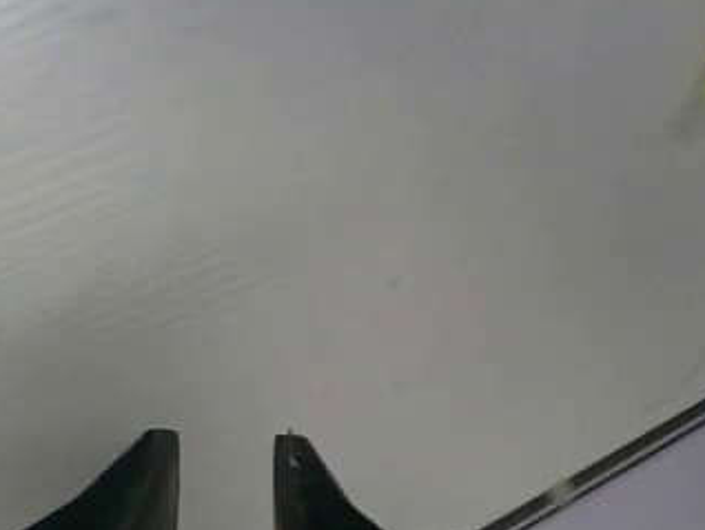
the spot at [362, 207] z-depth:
27.9 cm
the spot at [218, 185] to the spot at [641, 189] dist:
15.5 cm
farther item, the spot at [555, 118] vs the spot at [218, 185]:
the spot at [555, 118]
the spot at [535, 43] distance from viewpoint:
29.6 cm
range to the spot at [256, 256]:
26.6 cm
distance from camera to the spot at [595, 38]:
30.6 cm
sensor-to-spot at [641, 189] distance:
32.3 cm
